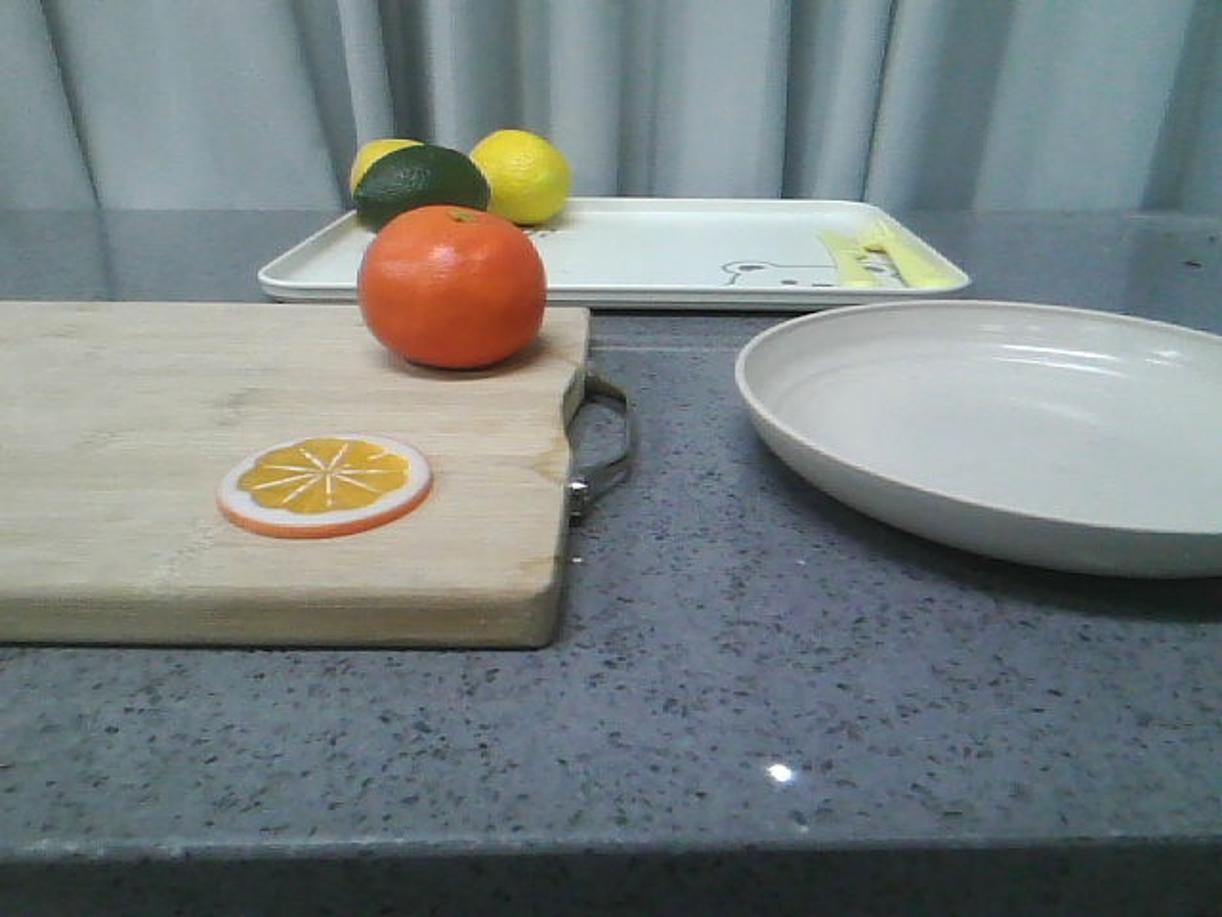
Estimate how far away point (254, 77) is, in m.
0.710
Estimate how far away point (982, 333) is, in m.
0.397
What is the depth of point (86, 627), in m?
0.223
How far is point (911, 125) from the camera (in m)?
0.740
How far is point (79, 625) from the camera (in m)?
0.223
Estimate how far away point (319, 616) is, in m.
0.221
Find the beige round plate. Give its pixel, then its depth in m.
(1129, 407), 0.354 m
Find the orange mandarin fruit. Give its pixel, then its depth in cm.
(445, 287), 32.8 cm
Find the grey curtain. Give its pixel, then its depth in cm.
(911, 107), 73.5 cm
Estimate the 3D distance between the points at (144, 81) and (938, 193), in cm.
65.0
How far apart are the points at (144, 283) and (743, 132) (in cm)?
51.8
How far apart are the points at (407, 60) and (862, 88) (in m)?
0.384
